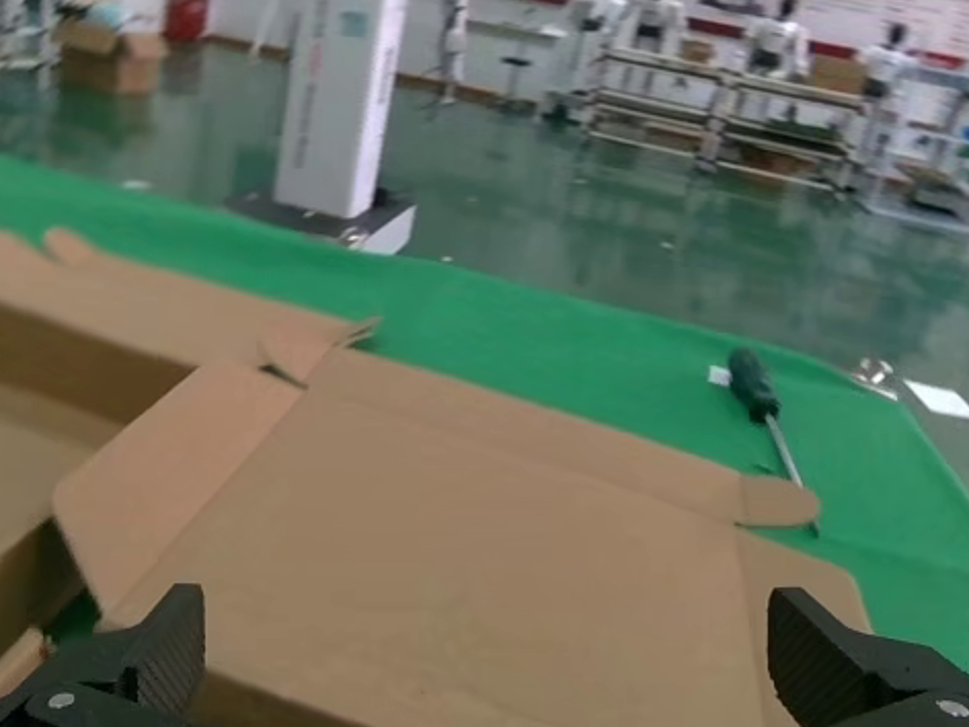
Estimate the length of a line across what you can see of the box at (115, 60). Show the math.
True span ≈ 60.6 cm
Opposite edges: (63, 52), (158, 67)
Span in pixels = √((158 − 63)² + (67 − 52)²) = 96 px
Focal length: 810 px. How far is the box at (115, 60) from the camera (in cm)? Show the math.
Distance = focal length × true span / span in pixels = 810 × 60.6 / 96 = 511.3 cm
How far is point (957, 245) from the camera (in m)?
5.22
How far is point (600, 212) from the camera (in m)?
4.41
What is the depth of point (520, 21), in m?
6.62
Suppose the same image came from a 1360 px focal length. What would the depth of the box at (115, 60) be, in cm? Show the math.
Distance = focal length × true span / span in pixels = 1360 × 60.6 / 96 = 858.5 cm
